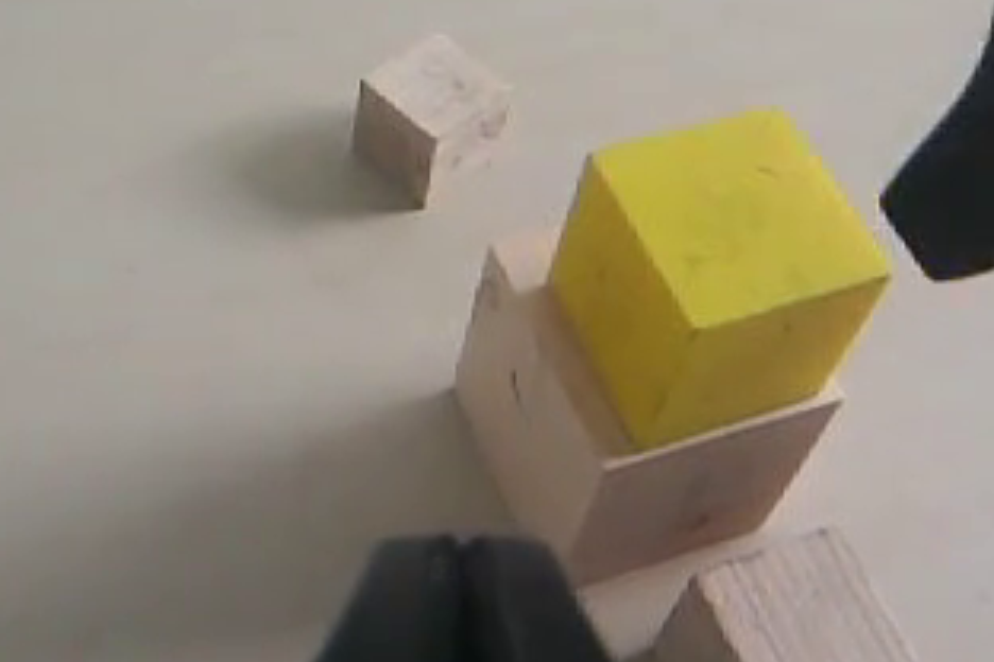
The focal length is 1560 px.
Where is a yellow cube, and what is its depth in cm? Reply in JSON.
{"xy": [715, 275], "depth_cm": 39.4}
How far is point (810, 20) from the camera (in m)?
0.668
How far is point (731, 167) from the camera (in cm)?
41.8
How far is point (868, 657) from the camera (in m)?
0.422
